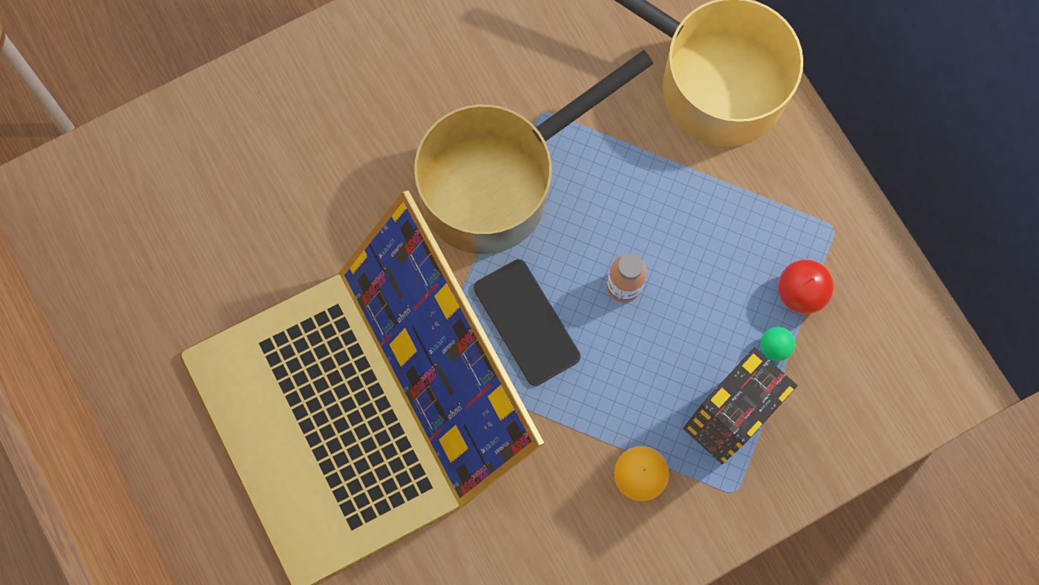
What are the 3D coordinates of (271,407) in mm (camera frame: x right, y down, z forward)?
(-307, 142, 1781)

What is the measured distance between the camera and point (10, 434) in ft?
4.429

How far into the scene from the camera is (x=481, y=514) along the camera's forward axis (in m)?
1.764

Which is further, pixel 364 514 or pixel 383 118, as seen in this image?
pixel 383 118

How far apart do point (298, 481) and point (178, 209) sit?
1.282 ft

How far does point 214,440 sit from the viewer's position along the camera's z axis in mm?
1781

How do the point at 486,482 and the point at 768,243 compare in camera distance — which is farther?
the point at 768,243

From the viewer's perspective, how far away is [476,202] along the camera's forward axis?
186.3cm

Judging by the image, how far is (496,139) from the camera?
188.7 cm

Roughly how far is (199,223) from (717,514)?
0.753 meters

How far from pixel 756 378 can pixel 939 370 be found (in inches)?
12.38

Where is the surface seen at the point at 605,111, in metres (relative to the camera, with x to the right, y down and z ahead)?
(0.113, -0.239, 1.906)

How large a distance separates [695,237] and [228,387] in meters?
0.623

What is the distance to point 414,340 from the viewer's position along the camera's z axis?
173.3 cm

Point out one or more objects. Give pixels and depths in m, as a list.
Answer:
- box (739, 405): 1.639 m
- laptop (362, 403): 1.784 m

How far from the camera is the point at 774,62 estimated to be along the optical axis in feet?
6.315

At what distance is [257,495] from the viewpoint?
1.753m
